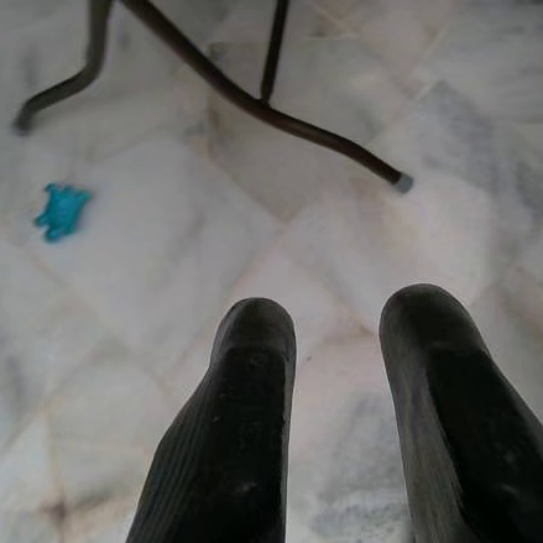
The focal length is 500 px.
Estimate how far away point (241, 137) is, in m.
0.79
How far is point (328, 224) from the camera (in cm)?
73.0
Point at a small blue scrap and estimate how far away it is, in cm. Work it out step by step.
Position in the image: (62, 209)
Edge pixels: (51, 243), (71, 185)
Apparent size = sqrt((71 - 51)^2 + (243 - 185)^2) = 61 px
Physical size: about 9.8 cm
Distance from the camera = focal length * physical size / apparent size = 500 * 9.8 / 61 = 80.3 cm
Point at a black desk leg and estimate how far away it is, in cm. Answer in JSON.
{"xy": [265, 105], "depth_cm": 62.3}
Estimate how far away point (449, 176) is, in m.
0.74
